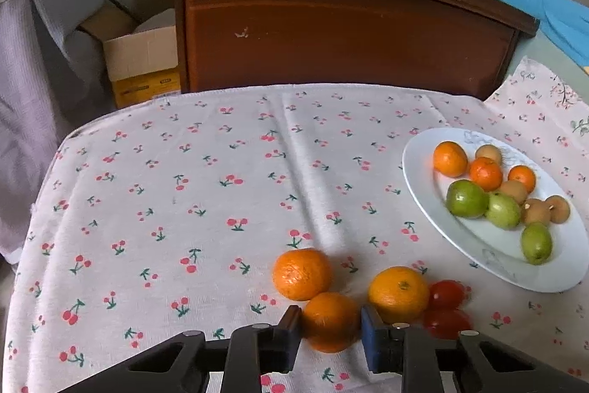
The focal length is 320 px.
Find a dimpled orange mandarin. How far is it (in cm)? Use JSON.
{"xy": [331, 321], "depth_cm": 13.6}
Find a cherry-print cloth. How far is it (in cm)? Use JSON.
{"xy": [164, 197], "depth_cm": 20.9}
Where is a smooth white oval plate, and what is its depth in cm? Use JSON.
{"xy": [558, 274], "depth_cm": 20.4}
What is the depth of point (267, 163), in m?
0.248
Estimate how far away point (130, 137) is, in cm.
24.8
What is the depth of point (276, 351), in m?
0.101
